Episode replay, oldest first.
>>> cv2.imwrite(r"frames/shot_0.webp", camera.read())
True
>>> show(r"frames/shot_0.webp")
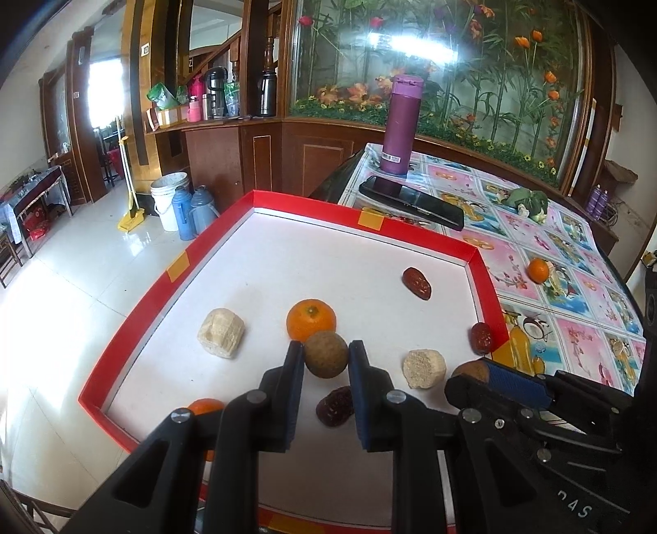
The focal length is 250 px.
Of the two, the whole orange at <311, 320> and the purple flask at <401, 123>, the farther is the purple flask.
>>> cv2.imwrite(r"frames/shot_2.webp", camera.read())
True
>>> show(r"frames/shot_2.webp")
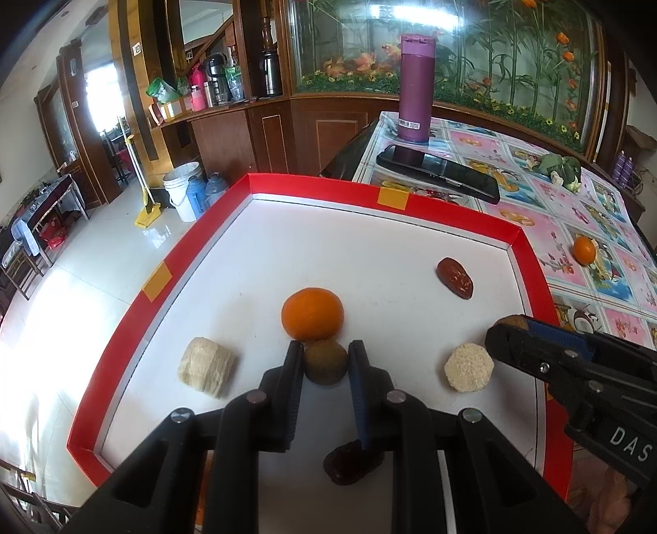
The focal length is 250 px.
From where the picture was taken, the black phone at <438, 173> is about 10.8 in away.
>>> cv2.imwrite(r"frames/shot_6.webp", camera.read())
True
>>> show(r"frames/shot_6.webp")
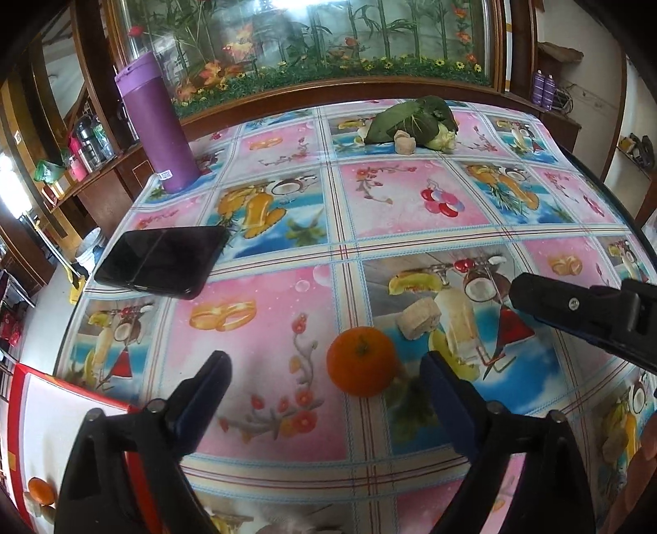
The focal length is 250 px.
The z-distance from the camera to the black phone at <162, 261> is 7.7 in.
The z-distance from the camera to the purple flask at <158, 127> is 9.1 in.
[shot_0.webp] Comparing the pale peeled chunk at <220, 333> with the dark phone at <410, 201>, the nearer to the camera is the pale peeled chunk.
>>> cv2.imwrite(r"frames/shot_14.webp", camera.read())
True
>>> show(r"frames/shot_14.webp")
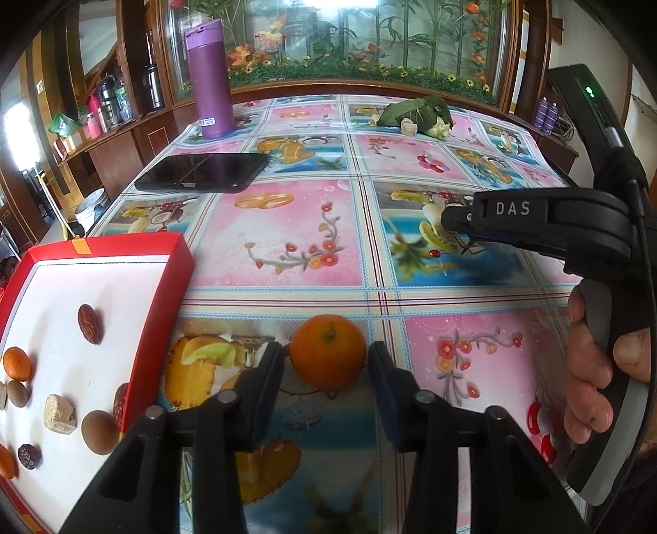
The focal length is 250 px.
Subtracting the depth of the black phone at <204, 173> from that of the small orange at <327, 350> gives -5.2 in.
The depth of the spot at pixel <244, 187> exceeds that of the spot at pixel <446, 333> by 3.6 in.
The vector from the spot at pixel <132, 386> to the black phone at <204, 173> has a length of 9.1 in.
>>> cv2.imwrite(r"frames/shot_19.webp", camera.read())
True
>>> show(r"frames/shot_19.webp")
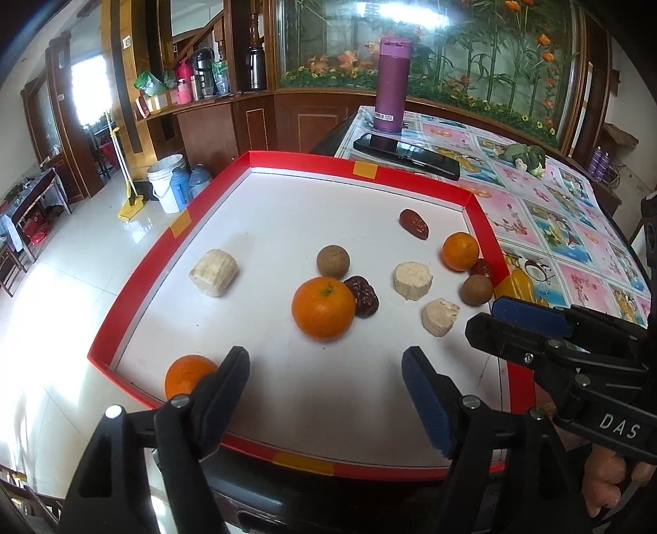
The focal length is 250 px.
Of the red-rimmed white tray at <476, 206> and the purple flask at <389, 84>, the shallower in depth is the red-rimmed white tray.
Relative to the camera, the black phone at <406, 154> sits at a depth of 13.0 in.
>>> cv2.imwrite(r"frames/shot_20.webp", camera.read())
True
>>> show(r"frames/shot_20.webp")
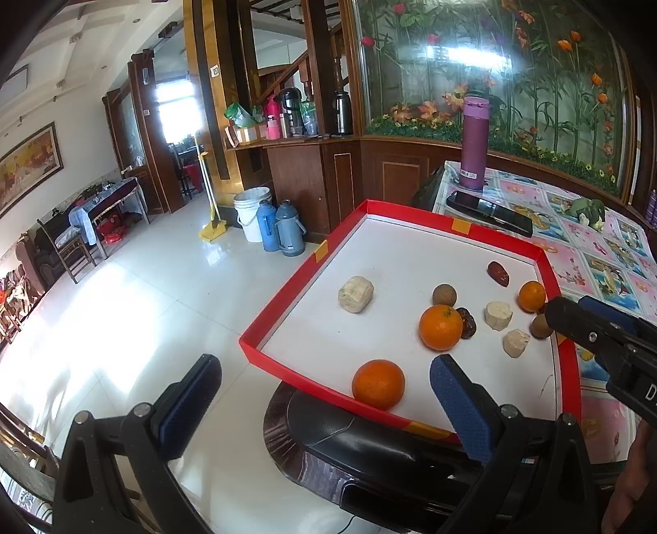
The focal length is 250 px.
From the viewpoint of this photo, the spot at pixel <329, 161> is 54.9 in away.
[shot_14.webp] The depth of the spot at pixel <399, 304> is 5.8 in.
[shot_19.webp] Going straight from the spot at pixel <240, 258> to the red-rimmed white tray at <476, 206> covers 9.2 in.
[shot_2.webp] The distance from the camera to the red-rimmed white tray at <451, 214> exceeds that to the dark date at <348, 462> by 4.2 in.
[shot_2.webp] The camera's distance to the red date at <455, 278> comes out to 6.0 in.
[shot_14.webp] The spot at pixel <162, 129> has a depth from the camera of 37.4 in.
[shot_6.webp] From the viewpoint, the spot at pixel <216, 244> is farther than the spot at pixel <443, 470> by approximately 4.4 in.
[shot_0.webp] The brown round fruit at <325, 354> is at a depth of 4.4 in.
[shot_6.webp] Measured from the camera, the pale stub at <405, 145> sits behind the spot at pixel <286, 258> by 2.9 in.
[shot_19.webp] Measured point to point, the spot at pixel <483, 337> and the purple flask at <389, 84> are 19.6 in apart.
